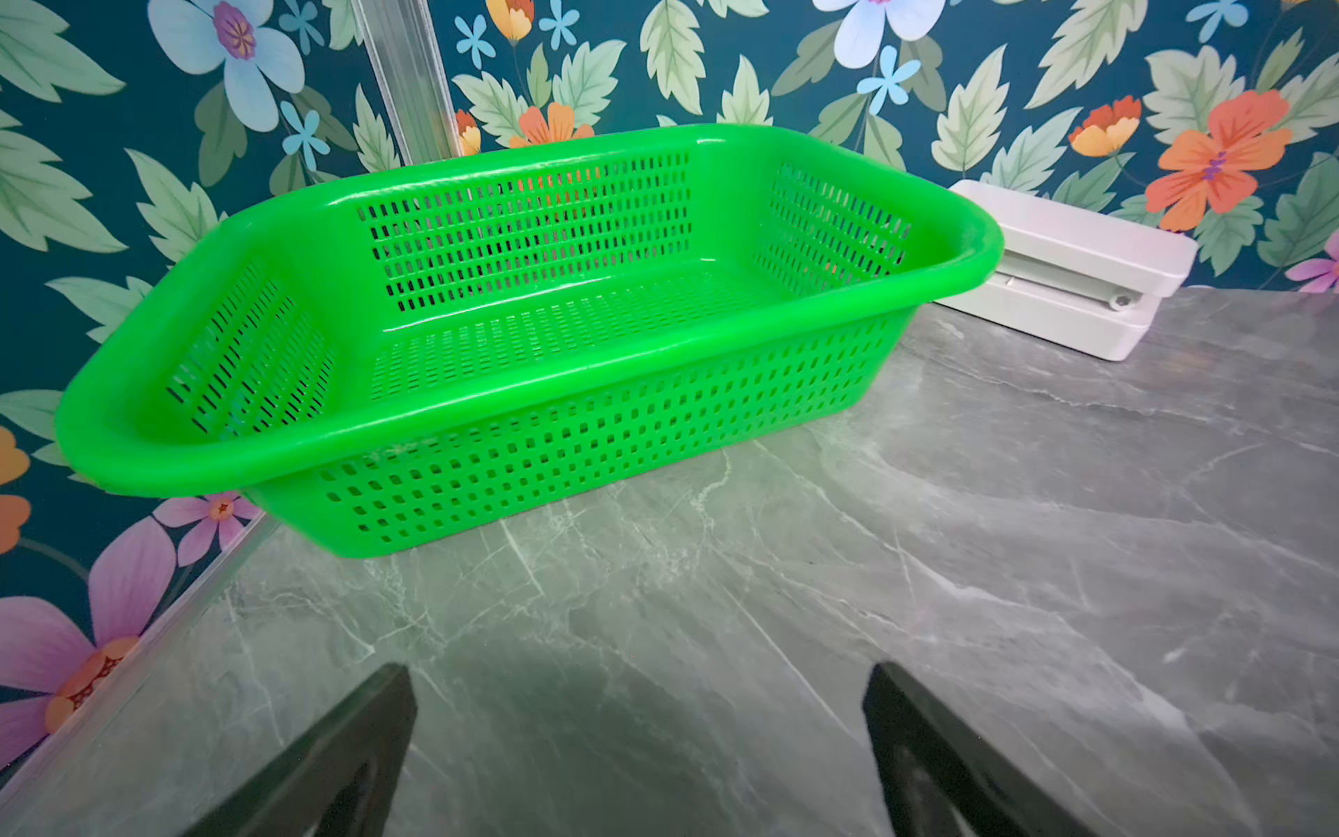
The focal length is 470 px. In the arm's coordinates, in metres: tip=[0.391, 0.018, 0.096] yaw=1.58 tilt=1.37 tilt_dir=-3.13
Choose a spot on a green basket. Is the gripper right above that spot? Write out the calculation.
Green basket: at (429, 347)
Spot straight below the gripper: (659, 816)
Offset right in the picture ≈ -0.164 m
Offset up in the picture ≈ 0.263 m
Picture right, in the arm's axes = (cos(yaw), sin(yaw)) = (cos(1.58), sin(1.58)) = (-0.009, 1.000)
Picture up, in the arm's axes = (-sin(yaw), cos(yaw)) = (-1.000, -0.009)
Move = offset right × picture right + offset up × picture up = -0.164 × (-0.009, 1.000) + 0.263 × (-1.000, -0.009) = (-0.262, -0.166) m
Goal = tip + move = (0.391, 0.018) + (-0.262, -0.166) = (0.129, -0.148) m
Distance to move = √((-0.262)² + (-0.166)²) = 0.310 m
Lined up (within 0.02 m)? 0.310 ≥ 0.02, so no
